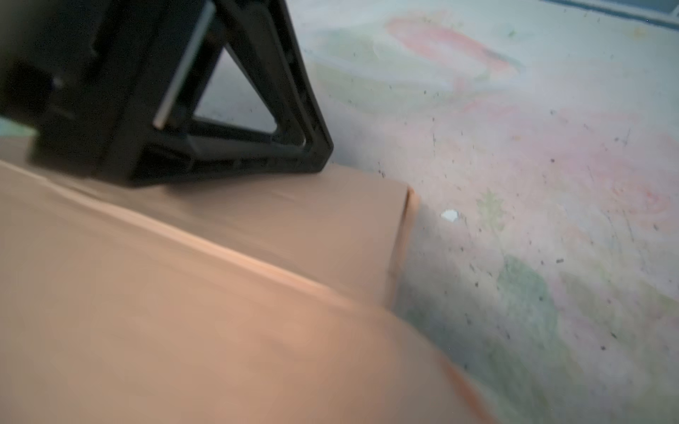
Question: What's the distance from my viewpoint to pixel x=601, y=16?
Answer: Approximately 0.331 m.

Question: am i right that pixel x=575, y=388 is further from camera than pixel x=444, y=118
(yes/no)
Answer: No.

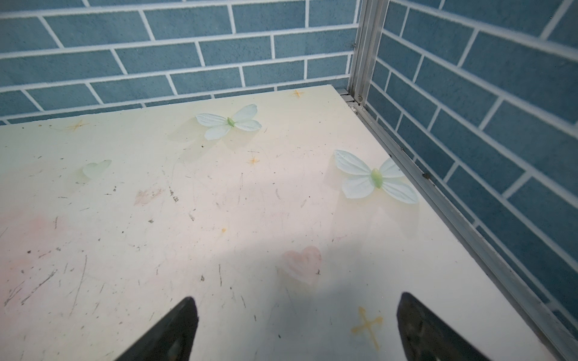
Question: What's the distance from my viewpoint to pixel x=304, y=165?
Answer: Approximately 0.277 m.

Question: am i right that pixel x=131, y=55 is further from camera than pixel x=183, y=292
(yes/no)
Answer: Yes.

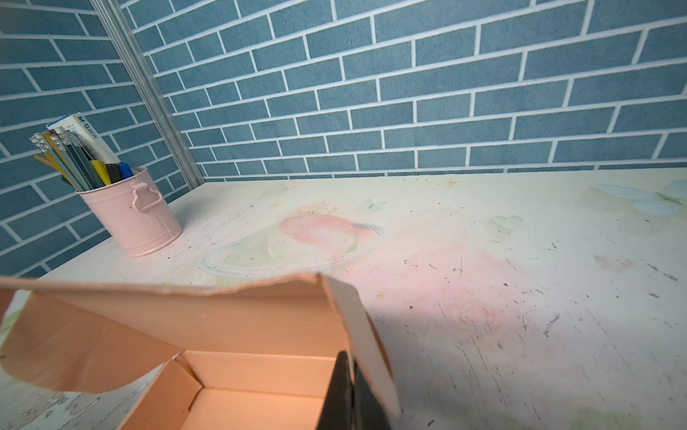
Question: What's the distance from my viewpoint to pixel x=480, y=211?
Answer: Approximately 0.353 m.

Question: am i right that pixel x=612, y=343 is further from camera than pixel x=416, y=273
(yes/no)
Answer: No.

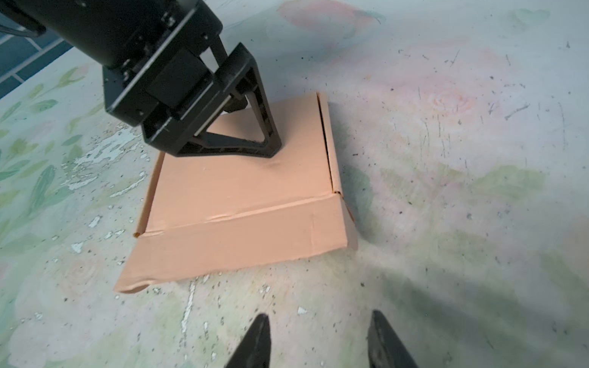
Question: What's the distance from my viewpoint to pixel x=98, y=289?
Answer: Approximately 0.232 m.

Question: am i right that pixel x=52, y=122 is further from camera than pixel x=185, y=16
(yes/no)
Answer: Yes.

